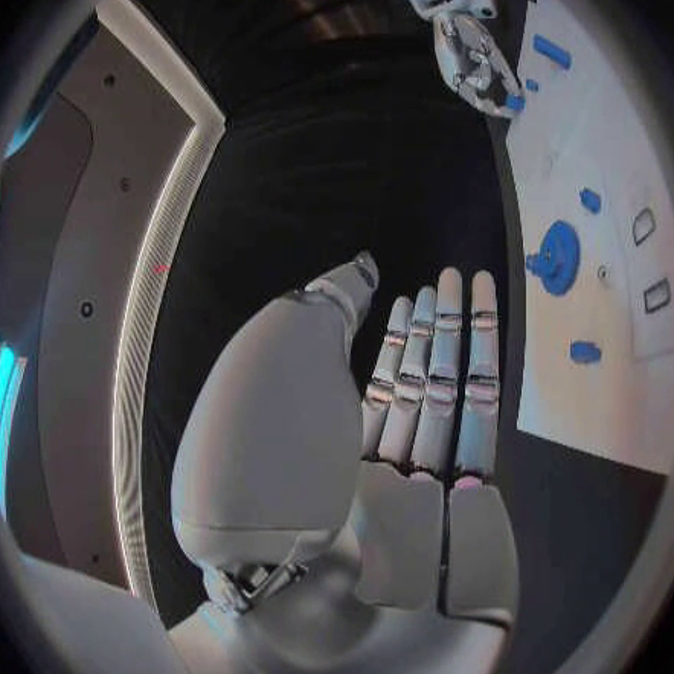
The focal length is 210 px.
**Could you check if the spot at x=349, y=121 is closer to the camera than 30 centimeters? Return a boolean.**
False

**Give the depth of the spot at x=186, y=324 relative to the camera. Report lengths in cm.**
74.4 centimeters

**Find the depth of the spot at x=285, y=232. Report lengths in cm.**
67.0 centimeters

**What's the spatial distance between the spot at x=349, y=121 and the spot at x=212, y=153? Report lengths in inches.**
36.5 inches

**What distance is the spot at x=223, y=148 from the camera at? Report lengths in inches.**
38.8 inches

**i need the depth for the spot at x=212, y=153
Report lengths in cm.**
99.7 centimeters

